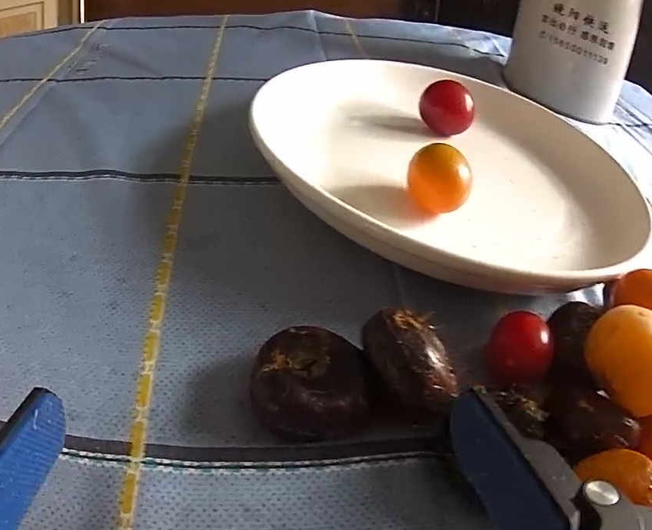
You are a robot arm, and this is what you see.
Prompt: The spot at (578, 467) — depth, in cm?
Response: About 13.4 centimetres.

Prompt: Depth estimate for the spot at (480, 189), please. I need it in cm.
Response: About 28.6 centimetres.

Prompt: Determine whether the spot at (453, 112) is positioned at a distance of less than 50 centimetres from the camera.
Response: Yes.

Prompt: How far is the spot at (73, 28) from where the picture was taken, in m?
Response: About 0.487 metres.

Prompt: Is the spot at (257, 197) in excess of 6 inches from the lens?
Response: Yes.

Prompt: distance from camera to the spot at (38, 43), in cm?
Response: About 44.2 centimetres.

